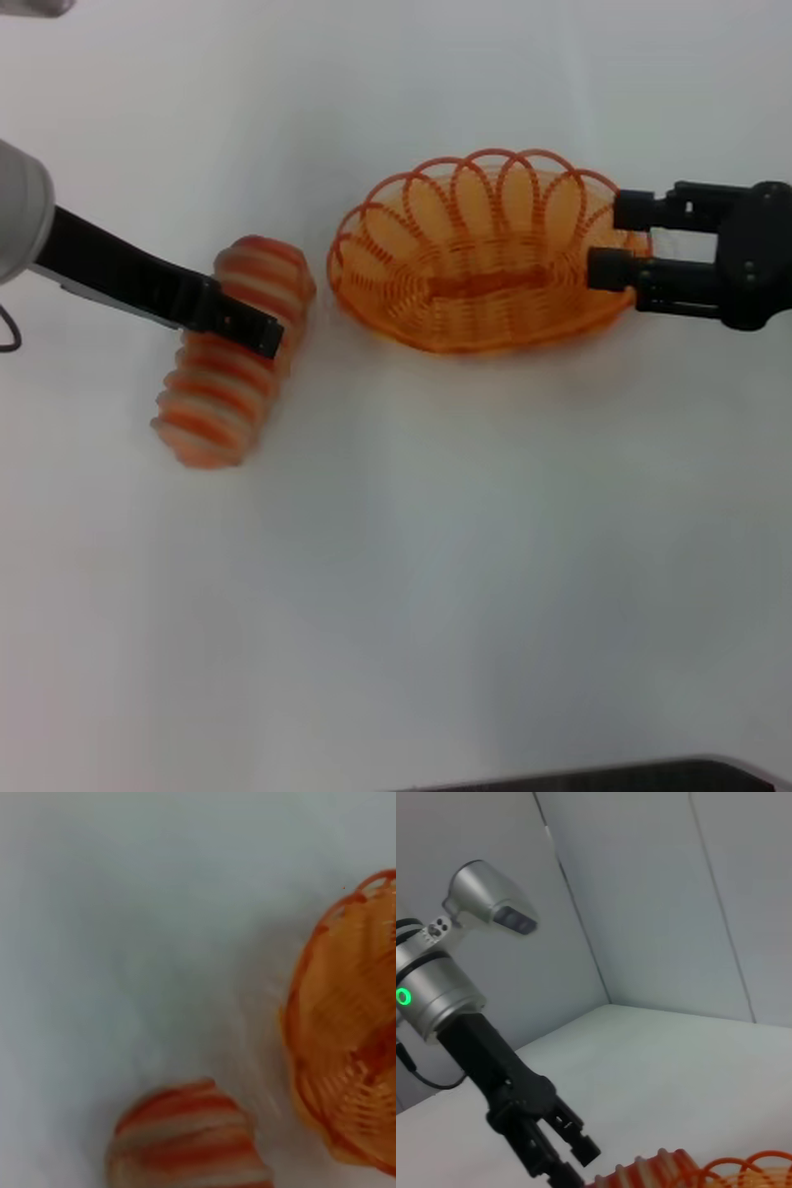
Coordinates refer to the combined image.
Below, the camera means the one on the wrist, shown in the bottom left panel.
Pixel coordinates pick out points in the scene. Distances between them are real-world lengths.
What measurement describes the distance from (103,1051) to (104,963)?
46mm

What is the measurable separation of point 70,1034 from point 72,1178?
0.205 feet

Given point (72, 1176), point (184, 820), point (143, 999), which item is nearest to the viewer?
point (72, 1176)

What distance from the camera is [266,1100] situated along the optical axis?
291 mm

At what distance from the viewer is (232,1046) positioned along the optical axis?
297 mm

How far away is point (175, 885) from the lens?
32.6 cm

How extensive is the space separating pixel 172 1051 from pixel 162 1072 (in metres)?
0.013

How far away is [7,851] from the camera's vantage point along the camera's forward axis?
0.292m

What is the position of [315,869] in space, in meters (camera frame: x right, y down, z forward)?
(0.071, -0.074, 0.376)

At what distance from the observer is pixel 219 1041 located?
0.295 metres

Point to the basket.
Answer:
(382,1058)

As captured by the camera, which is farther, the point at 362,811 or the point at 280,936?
the point at 362,811

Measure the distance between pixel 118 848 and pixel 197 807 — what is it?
0.214 ft

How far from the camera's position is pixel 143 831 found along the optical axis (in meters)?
0.334

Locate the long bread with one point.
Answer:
[192,1170]

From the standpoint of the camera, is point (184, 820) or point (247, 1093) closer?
point (247, 1093)

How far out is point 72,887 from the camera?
0.978 ft

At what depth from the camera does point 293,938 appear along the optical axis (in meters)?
0.345

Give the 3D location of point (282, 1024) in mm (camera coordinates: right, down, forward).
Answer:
(43, 18, 310)
